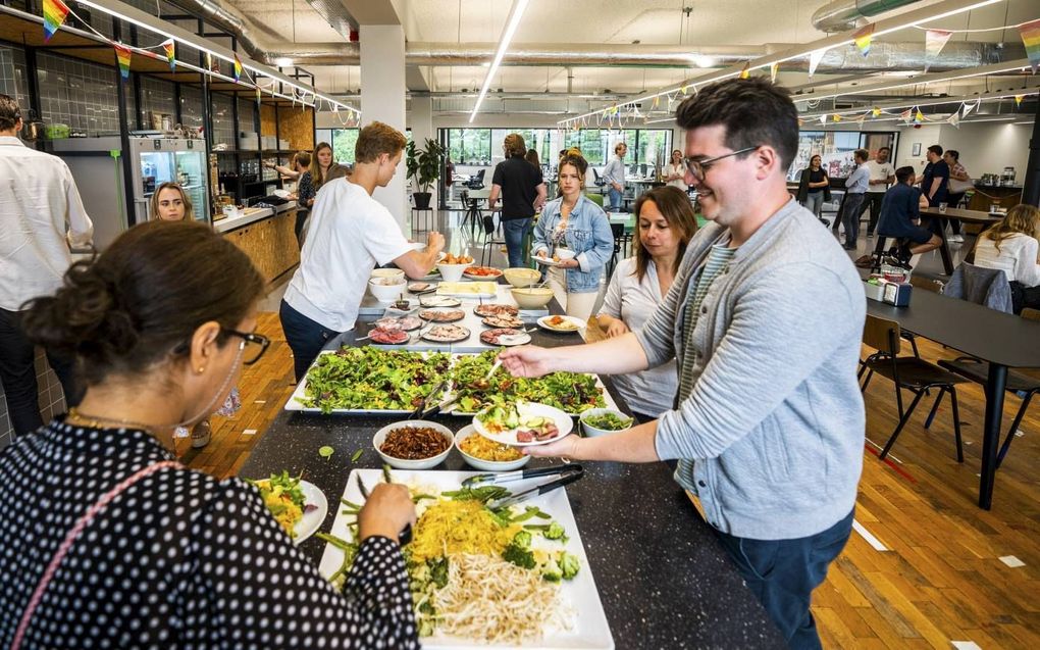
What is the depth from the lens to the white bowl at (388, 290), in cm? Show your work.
Edge pixels: (368, 287), (406, 287)
Actual size parallel to the image plane ~ 19.3 cm
Size in pixels = 406 - 368 = 38 px
Focal length ~ 680 px
Depth = focal length * actual size / size in pixels = 680 * 19.3 / 38 = 345.4 cm
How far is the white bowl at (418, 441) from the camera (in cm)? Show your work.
Edge pixels: (372, 444), (454, 444)
Actual size parallel to the image plane ~ 21.2 cm
Size in pixels = 454 - 372 = 82 px
Depth = focal length * actual size / size in pixels = 680 * 21.2 / 82 = 175.8 cm
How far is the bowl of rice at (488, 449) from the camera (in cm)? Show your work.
Edge pixels: (455, 433), (522, 467)
Actual size parallel to the image plane ~ 19.0 cm
Size in pixels = sqrt((522 - 455)**2 + (467 - 433)**2) = 75 px
Depth = focal length * actual size / size in pixels = 680 * 19.0 / 75 = 172.3 cm
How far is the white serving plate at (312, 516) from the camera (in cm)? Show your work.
Edge pixels: (306, 480), (298, 545)
Actual size parallel to the image plane ~ 13.7 cm
Size in pixels = sqrt((306 - 298)**2 + (545 - 480)**2) = 65 px
Depth = focal length * actual size / size in pixels = 680 * 13.7 / 65 = 143.3 cm
